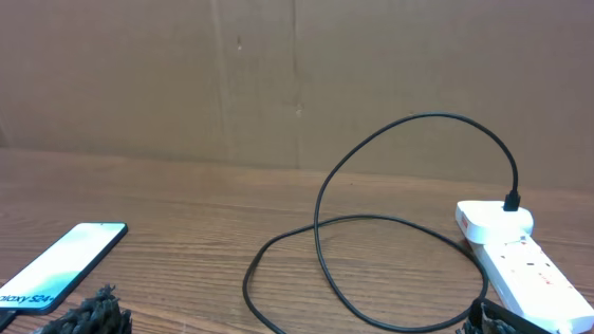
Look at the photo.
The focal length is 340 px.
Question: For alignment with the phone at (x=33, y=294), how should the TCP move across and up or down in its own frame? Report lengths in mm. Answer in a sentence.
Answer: Move the gripper 281 millimetres left and 176 millimetres down.

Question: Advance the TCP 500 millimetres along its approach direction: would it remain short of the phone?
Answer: Nope

